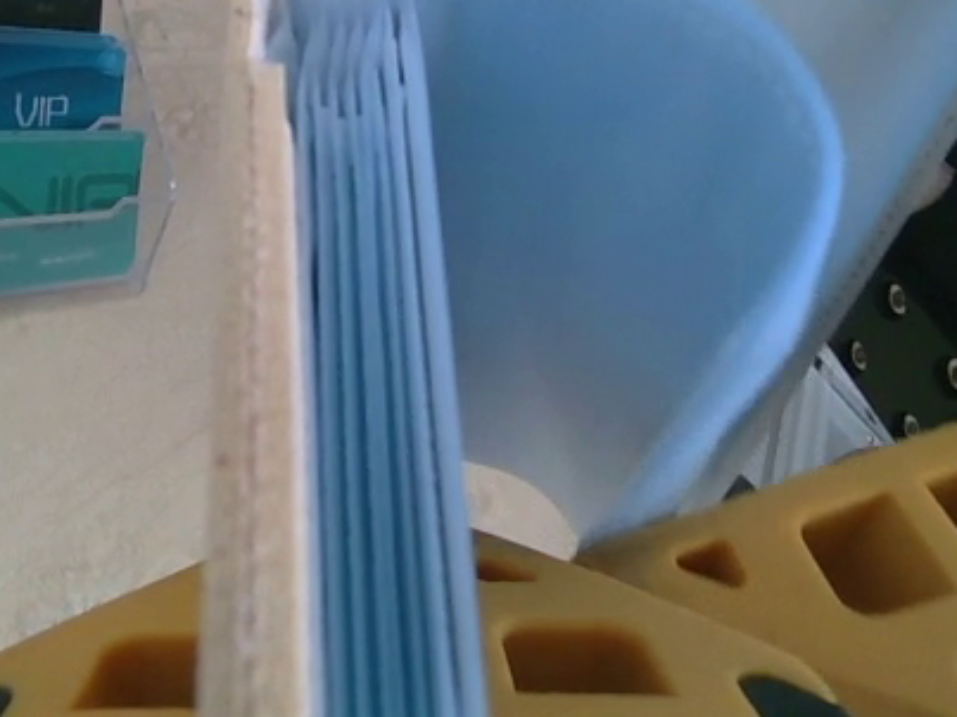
The along-axis distance from the fingertips to the cards at <10, 179> works out to 0.229 metres.
The TCP must translate sideways to align with the cards at <10, 179>, by 0.124 metres to the left.
